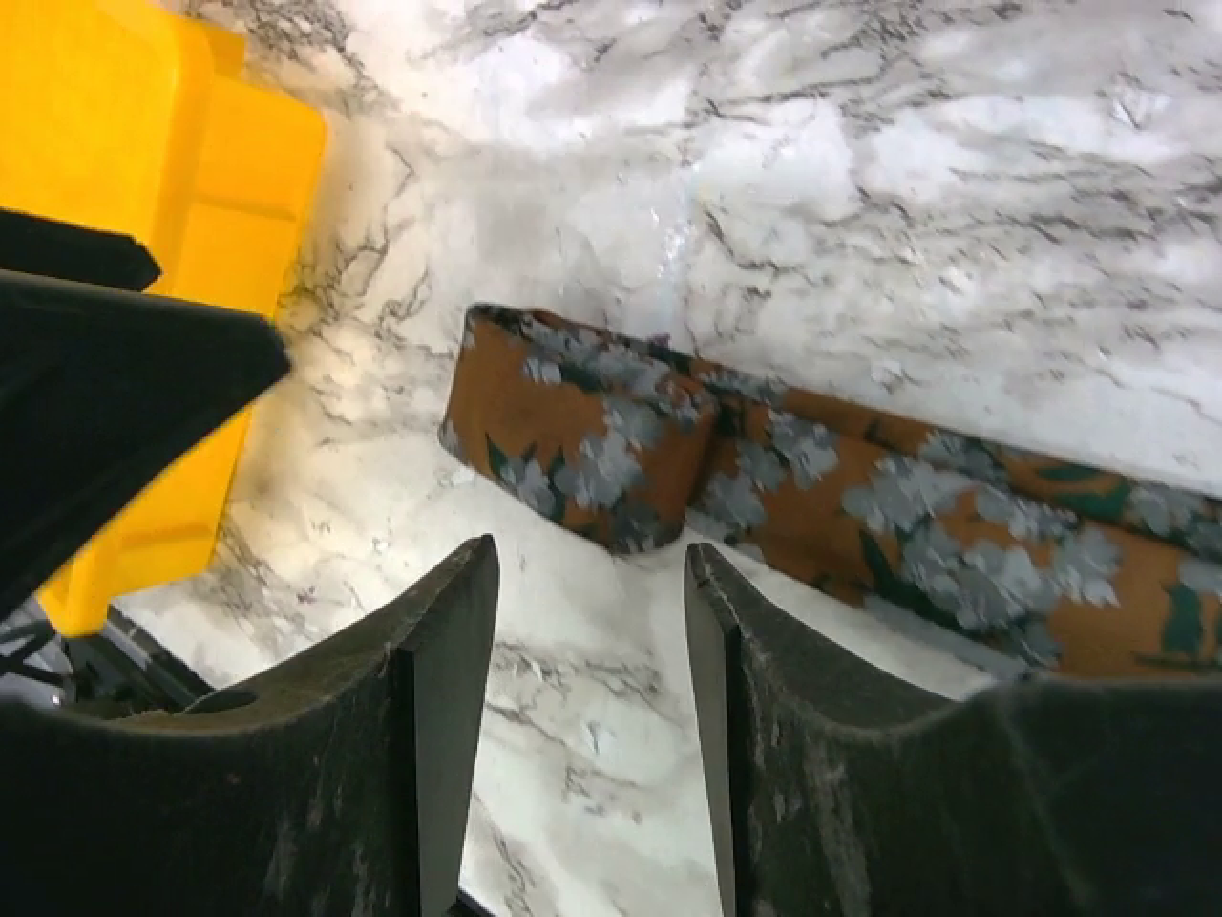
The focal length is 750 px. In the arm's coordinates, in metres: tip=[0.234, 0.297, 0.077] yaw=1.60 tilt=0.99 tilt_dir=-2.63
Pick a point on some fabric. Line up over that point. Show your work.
Fabric: at (1075, 568)
Spot straight below the gripper: (645, 548)
Error right in the image ~ 0.080 m
Error up in the image ~ -0.002 m
Image right, in the arm's axes = (cos(yaw), sin(yaw)) = (cos(1.60), sin(1.60)) = (-0.029, 1.000)
Image up, in the arm's axes = (-sin(yaw), cos(yaw)) = (-1.000, -0.029)
Move = error right * image right + error up * image up = 0.080 * (-0.029, 1.000) + (-0.002) * (-1.000, -0.029) = (0.000, 0.080) m
Goal = tip + move = (0.234, 0.297) + (0.000, 0.080) = (0.234, 0.377) m
Distance to move = sqrt(0.000**2 + 0.080**2) = 0.080 m
Lined up to begin with (within 0.02 m)? 0.080 >= 0.02, so no
